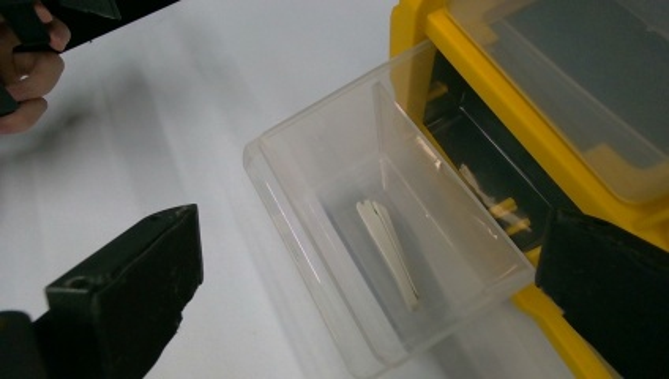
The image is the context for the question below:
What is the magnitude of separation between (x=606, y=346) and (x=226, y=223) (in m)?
0.238

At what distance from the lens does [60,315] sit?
0.053 meters

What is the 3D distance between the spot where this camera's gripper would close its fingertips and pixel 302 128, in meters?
0.079

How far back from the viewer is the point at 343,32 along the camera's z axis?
1.074 ft

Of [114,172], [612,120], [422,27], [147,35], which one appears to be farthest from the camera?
[147,35]

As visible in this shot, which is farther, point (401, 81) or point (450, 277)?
point (450, 277)

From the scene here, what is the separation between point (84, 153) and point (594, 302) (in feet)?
1.207

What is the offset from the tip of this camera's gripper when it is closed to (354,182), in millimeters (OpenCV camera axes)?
(7, -12, 150)

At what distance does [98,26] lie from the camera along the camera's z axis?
0.375 meters

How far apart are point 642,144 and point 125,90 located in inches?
15.03

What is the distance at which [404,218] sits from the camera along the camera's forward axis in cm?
24.6

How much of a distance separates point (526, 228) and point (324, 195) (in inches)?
5.46

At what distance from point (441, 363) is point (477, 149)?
14.2 cm

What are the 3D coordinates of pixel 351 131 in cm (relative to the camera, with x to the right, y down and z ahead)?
(1.0, -3.3, 19.8)

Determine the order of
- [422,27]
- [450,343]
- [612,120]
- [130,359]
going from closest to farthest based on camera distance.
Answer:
1. [130,359]
2. [612,120]
3. [422,27]
4. [450,343]

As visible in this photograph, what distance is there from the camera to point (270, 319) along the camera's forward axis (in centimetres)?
23.2

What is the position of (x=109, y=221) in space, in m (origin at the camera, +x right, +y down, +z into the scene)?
(-0.181, 0.026, 0.276)

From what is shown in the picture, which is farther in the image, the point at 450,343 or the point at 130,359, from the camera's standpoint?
the point at 450,343

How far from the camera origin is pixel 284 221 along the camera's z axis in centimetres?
15.3

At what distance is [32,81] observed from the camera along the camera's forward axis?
0.872 feet

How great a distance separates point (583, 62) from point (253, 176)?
0.137m

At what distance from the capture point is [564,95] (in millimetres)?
120

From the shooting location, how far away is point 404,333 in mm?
218

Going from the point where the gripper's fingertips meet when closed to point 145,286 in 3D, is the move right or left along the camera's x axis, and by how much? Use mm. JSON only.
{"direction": "left", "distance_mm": 44}

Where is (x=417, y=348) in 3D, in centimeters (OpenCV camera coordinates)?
(3.0, 5.7, 12.3)

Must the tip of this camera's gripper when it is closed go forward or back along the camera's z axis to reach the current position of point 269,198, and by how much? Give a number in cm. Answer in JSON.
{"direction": "forward", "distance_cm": 4.8}

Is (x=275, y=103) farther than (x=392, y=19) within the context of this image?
Yes
